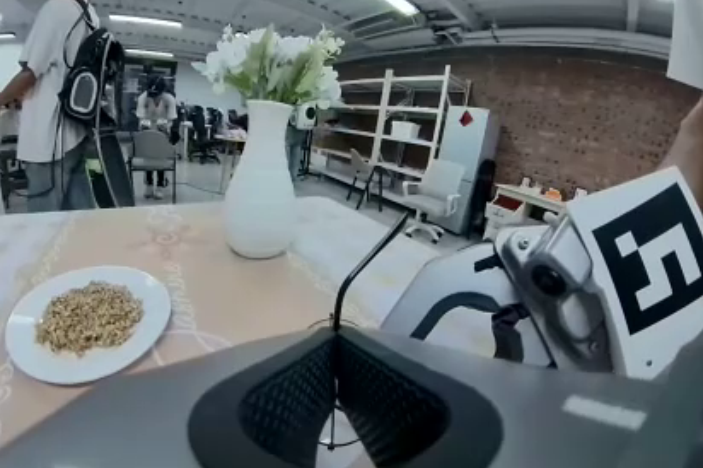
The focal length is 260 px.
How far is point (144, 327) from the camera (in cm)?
17.7
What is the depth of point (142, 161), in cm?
228.6
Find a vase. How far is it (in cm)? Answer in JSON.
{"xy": [260, 200], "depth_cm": 30.9}
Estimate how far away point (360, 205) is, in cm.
368.8
